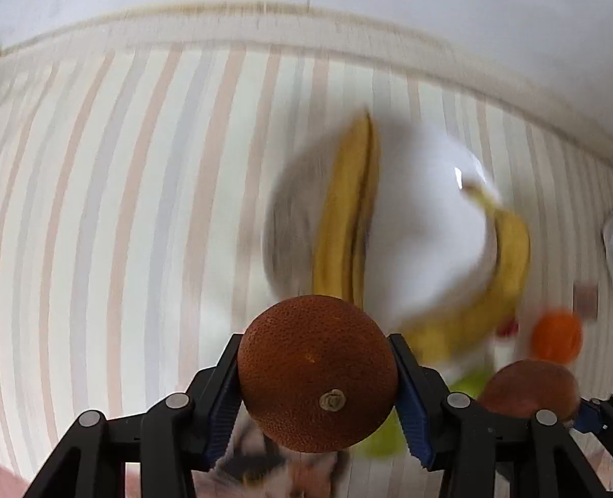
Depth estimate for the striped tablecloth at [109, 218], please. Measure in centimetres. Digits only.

22.0

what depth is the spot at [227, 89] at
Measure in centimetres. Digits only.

25.0

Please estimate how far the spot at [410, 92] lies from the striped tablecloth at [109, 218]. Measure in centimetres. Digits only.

30.1

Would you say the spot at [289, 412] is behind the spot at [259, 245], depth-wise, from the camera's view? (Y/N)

N.

